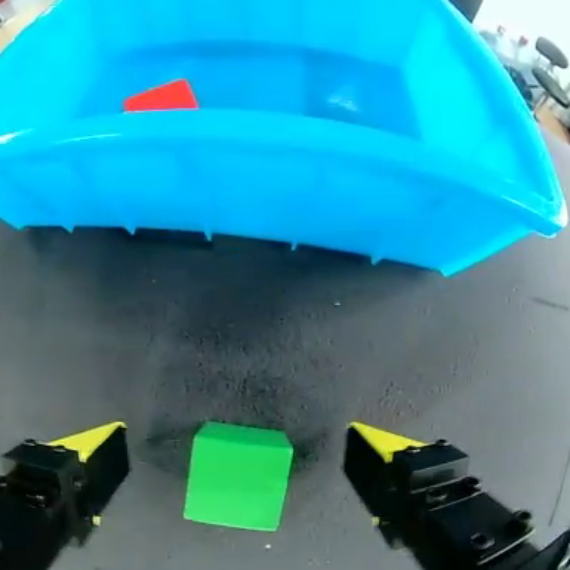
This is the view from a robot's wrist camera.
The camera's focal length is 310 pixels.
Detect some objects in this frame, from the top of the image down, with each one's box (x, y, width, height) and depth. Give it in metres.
red block: [123, 78, 75, 35]; 0.105 m
green cube: [184, 422, 109, 110]; 0.086 m

